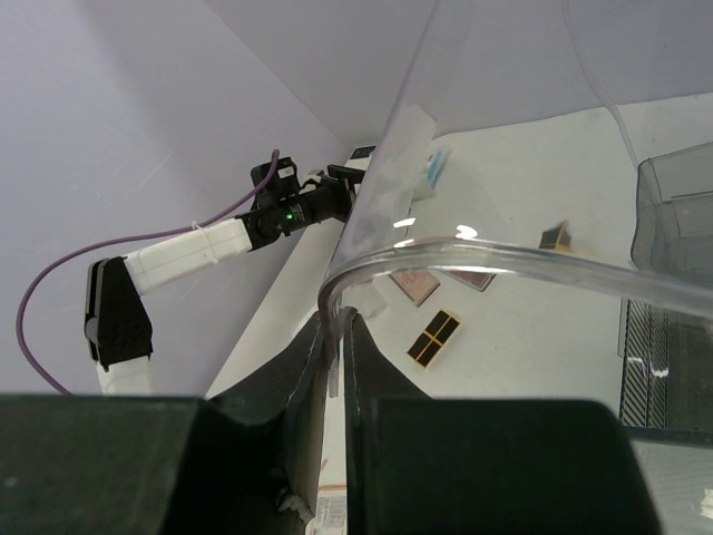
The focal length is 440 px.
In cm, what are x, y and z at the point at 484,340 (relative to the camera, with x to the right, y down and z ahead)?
(15.3, 8.0, 52.3)

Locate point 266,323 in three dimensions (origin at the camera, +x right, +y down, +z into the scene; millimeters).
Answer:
(-184, 101, 891)

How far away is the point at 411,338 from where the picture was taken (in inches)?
23.71

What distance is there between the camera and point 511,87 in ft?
2.098

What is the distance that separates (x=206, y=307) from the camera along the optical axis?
90.9cm

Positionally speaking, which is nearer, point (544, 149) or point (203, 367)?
point (544, 149)

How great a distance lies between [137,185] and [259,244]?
0.313 metres

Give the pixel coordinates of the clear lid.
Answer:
(468, 256)

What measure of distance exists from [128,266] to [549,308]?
1.678ft

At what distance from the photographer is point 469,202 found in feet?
2.185

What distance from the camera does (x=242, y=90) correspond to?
0.895 metres

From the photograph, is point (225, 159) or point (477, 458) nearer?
point (477, 458)

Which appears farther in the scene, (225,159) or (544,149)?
(225,159)

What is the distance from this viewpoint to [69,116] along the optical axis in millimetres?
726

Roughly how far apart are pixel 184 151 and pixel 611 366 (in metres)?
0.791

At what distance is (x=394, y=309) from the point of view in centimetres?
65.6

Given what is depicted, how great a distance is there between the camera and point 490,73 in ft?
2.084

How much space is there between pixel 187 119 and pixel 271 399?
2.897 ft
